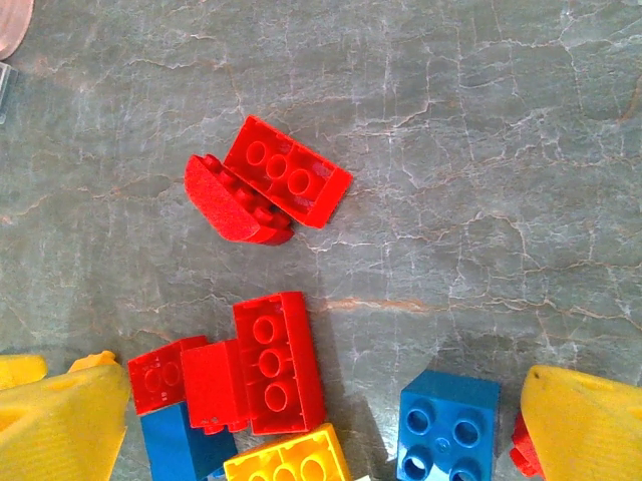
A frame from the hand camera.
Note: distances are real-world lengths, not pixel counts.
How far would I have to move to get from the spot at pixel (620, 218) to the spot at pixel (570, 181) in a straight line? Roughly is fine. Use a full sentence.
=> The distance from the spot at pixel (620, 218) to the spot at pixel (570, 181) is 0.02 metres.
does the camera sit more than 0.4 metres from the spot at pixel (570, 181)
Return a boolean.
=> false
Is the spot at pixel (146, 302) in front of the spot at pixel (620, 218), as seen from the camera? Return a boolean.
=> false
checking depth order, the spot at pixel (251, 344) or the spot at pixel (509, 80) nearer the camera? Use a full sentence.
=> Of the spot at pixel (251, 344) and the spot at pixel (509, 80), the lower depth value goes to the spot at pixel (509, 80).
Can you tell how far the spot at pixel (343, 438) is from the camera? Roughly is fine. Use a full sentence.
=> The depth of the spot at pixel (343, 438) is 0.19 metres.
How far does the camera sit from the spot at pixel (223, 179)? Roughly is fine. Use a full sentence.
=> The spot at pixel (223, 179) has a depth from the camera of 0.20 metres.
